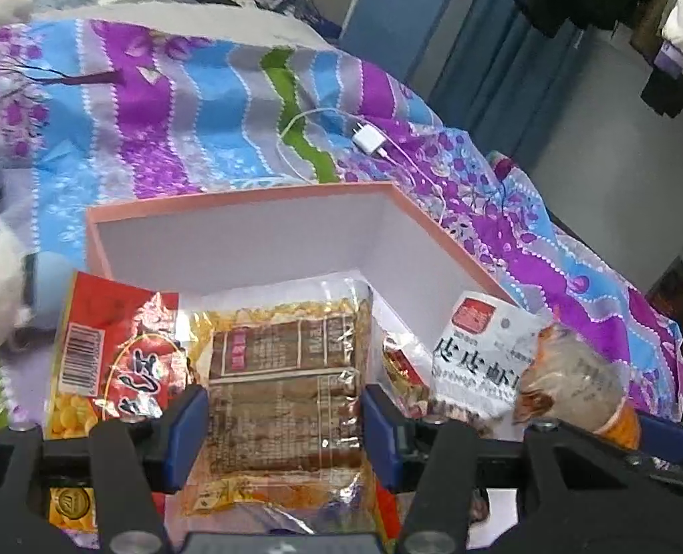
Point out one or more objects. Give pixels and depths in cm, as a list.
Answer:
- bed (218, 82): 66.6 cm
- open pink box (244, 197): 42.0 cm

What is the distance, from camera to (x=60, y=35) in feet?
1.73

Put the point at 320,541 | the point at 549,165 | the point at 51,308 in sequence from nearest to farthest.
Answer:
the point at 320,541 < the point at 51,308 < the point at 549,165

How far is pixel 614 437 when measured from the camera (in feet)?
0.58

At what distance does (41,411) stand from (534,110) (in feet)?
7.67

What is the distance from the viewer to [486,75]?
2.26 m

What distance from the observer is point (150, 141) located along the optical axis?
615mm

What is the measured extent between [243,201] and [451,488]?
37.3 centimetres

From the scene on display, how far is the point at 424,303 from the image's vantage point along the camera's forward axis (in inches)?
19.95

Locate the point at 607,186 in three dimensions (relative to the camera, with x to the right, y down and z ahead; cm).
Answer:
(126.0, -42.0, 209.1)

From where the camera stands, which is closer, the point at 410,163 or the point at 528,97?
the point at 410,163

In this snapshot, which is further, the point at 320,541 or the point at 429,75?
the point at 429,75

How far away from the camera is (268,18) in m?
1.09

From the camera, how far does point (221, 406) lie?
0.15 meters

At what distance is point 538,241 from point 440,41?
6.059ft

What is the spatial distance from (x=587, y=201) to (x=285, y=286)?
83.73 inches

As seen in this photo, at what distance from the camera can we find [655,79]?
1344 mm

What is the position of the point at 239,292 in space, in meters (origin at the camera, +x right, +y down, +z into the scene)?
(-0.100, 0.015, 0.487)
